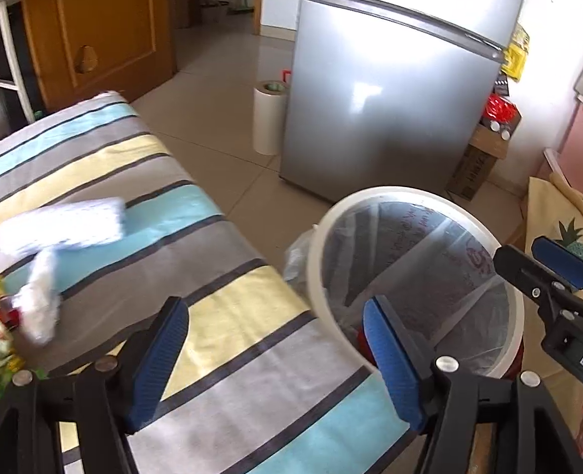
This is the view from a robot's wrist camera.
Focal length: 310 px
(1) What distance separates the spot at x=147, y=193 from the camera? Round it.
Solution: Depth: 9 in.
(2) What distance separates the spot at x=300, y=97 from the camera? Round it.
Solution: Depth: 29 in.
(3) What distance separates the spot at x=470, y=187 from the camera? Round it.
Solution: Depth: 41 in.
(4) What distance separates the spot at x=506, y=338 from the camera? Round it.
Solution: Depth: 10 in.
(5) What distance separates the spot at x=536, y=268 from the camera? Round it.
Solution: Depth: 5 in.
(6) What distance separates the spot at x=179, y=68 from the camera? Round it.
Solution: Depth: 62 in.
